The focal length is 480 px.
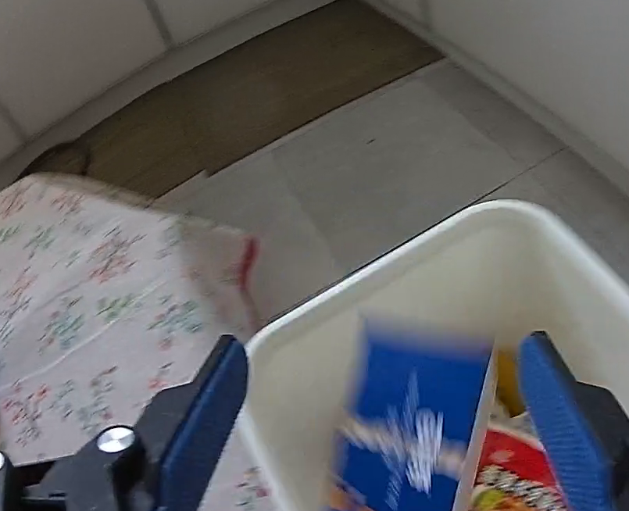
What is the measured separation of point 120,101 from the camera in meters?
0.998

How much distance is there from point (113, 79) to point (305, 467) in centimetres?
94.5

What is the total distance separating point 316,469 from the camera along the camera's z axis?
0.294 meters

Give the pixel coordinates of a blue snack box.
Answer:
(409, 448)

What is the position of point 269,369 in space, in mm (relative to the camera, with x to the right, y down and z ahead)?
(-28, 69, 288)

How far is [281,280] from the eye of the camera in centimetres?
63.9

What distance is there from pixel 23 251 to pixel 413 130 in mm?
574

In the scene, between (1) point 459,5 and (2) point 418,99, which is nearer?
(1) point 459,5

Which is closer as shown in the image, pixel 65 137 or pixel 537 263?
pixel 537 263

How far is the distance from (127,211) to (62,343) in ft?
0.426

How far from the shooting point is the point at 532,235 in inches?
11.13

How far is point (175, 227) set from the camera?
0.385 metres

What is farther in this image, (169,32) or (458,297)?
(169,32)

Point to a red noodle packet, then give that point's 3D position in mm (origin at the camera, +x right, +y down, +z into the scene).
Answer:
(519, 503), at (139, 181, 290)

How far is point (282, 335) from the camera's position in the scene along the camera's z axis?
0.286 meters

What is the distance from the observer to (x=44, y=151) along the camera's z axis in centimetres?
99.3

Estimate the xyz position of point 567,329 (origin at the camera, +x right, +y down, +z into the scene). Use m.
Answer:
(0.176, 0.055, 0.304)

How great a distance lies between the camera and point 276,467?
9.44 inches

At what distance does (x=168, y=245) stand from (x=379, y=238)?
330mm
